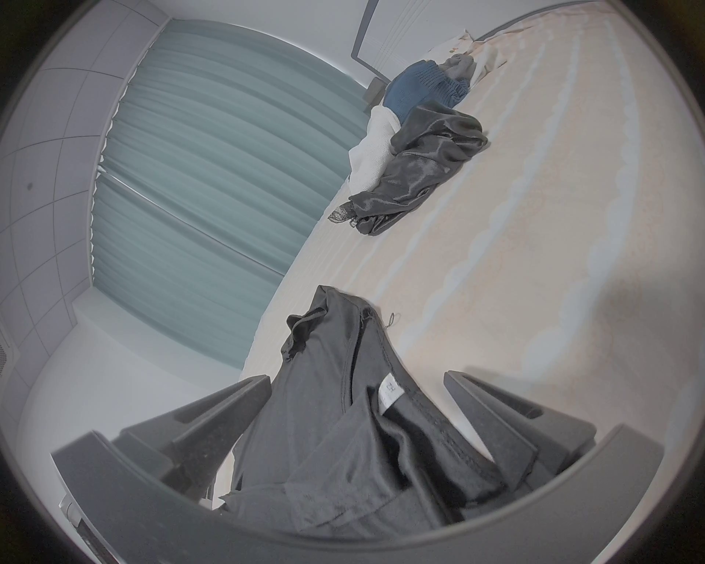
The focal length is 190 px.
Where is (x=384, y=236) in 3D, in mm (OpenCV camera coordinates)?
(46, -64, 264)

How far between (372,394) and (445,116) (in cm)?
28.0

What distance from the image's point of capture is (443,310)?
128mm

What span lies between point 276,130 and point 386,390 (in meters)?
1.705

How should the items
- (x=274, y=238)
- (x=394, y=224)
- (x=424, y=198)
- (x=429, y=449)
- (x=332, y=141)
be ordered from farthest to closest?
(x=274, y=238) → (x=332, y=141) → (x=394, y=224) → (x=424, y=198) → (x=429, y=449)

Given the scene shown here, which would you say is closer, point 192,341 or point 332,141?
point 332,141

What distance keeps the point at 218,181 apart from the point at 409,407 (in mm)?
1815

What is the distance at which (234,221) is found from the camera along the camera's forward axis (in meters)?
1.413

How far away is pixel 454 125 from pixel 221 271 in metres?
1.958

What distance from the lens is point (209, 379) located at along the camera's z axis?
1.815 metres

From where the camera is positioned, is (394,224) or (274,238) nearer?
(394,224)

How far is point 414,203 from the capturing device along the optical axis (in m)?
0.219

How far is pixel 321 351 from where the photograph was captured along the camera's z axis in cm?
24.9

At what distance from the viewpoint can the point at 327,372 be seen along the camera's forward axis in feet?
0.698

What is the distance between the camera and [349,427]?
134 millimetres

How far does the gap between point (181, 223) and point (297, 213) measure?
1.077m

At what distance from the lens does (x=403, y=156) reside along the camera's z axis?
0.215 meters

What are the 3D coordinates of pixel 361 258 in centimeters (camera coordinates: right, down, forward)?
(1.5, -3.7, 29.6)

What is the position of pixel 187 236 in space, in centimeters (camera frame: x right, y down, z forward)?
(-148.6, -41.0, 135.5)

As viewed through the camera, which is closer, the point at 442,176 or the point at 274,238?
the point at 442,176

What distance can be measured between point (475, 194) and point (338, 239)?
1.189 ft

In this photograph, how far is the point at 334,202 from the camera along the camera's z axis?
965mm

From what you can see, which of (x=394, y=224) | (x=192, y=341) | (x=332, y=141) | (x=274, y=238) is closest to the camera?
(x=394, y=224)
